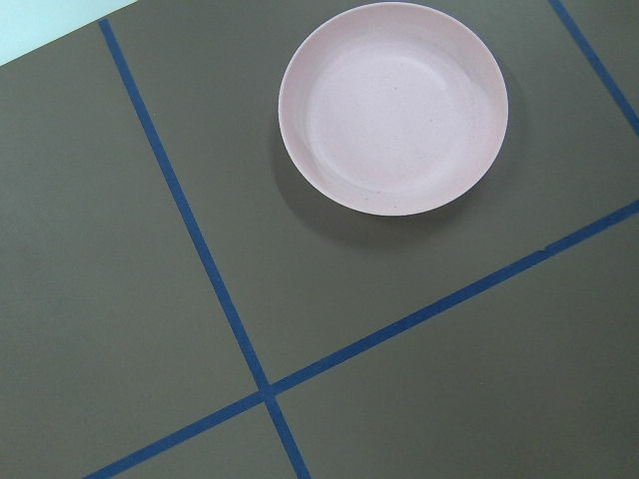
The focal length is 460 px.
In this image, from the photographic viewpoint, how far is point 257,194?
42.9cm

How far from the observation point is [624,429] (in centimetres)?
37.8

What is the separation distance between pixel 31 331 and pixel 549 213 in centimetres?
47.7

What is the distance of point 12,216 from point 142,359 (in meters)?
0.188

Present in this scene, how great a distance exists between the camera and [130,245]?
1.399 feet

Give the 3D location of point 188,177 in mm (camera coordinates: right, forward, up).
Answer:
(-123, 435, 60)

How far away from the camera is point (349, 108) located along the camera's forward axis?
43.2cm

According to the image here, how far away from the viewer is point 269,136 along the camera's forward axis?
438 mm

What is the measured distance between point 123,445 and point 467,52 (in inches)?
18.17

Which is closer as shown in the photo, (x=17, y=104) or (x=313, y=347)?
(x=313, y=347)

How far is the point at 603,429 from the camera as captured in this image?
379mm

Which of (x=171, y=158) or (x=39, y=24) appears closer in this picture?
(x=171, y=158)

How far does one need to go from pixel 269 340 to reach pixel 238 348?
28 millimetres

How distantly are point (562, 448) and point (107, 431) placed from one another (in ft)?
1.256

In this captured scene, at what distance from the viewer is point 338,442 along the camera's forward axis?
388 millimetres

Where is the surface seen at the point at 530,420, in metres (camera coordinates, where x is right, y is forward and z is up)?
(0.175, 0.383, -0.149)

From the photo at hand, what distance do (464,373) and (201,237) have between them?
0.261 meters

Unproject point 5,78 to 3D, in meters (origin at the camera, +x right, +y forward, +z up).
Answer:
(-0.316, 0.464, 0.164)

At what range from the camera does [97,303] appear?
0.418 meters

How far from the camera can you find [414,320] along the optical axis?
0.402 m

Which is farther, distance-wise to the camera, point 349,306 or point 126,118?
point 126,118
